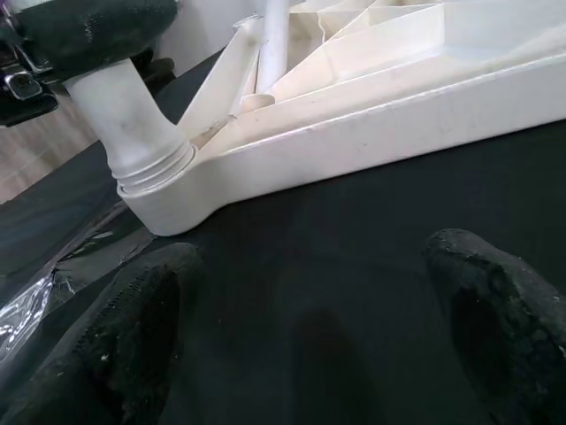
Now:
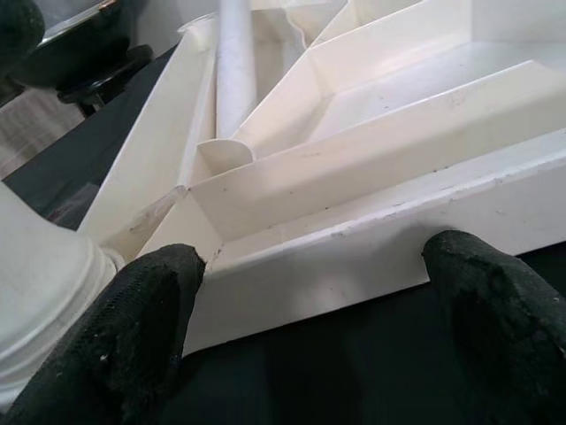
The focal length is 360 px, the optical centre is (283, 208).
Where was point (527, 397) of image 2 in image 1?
on the gripper
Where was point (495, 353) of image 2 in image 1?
on the gripper
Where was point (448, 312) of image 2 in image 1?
on the gripper
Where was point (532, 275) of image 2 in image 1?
on the gripper
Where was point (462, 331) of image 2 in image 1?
on the gripper
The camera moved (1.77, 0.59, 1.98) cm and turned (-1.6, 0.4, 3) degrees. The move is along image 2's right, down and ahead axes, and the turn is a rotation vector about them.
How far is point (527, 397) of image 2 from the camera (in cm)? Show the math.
In image 1: it moves with the camera, so can't triangulate
Estimated depth ≈ 6.1 cm
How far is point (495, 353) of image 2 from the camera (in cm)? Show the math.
In image 1: it moves with the camera, so can't triangulate
Estimated depth ≈ 6.8 cm
